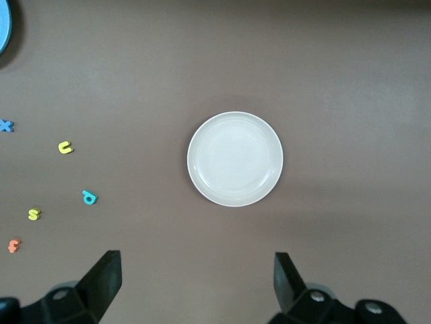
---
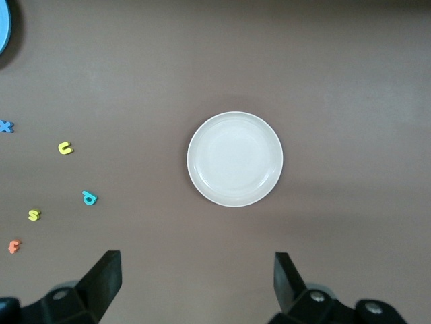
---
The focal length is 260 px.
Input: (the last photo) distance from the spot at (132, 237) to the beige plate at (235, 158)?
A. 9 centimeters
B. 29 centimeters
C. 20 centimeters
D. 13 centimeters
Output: B
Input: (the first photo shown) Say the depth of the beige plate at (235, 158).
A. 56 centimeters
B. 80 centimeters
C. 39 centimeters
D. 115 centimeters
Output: A
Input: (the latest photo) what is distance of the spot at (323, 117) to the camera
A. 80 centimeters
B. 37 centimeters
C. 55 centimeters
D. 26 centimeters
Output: C
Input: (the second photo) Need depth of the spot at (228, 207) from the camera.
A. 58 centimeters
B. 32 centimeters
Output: A
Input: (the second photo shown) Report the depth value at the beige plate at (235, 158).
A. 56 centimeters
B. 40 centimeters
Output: A
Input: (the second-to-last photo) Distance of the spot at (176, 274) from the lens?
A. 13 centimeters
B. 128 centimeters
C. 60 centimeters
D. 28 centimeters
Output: C
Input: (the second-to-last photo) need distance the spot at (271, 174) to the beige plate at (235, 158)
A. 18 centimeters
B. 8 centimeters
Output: B
